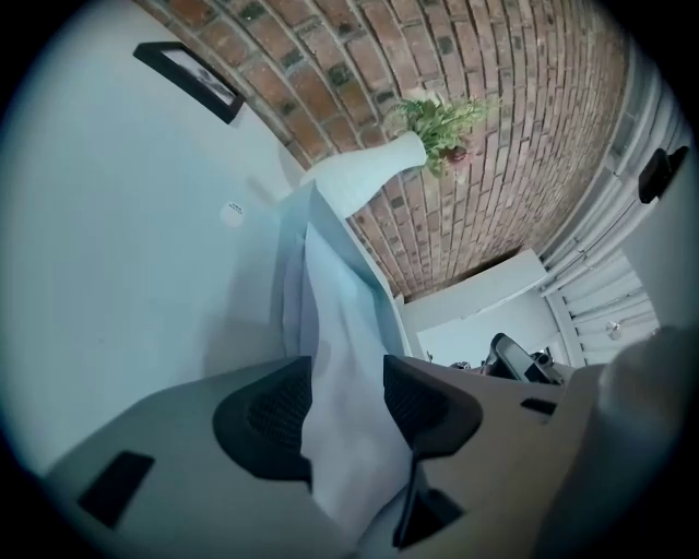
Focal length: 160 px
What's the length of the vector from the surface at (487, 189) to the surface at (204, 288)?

Looks like 82.6 centimeters.

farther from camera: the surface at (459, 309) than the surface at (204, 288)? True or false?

true

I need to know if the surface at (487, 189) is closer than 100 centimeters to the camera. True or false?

true

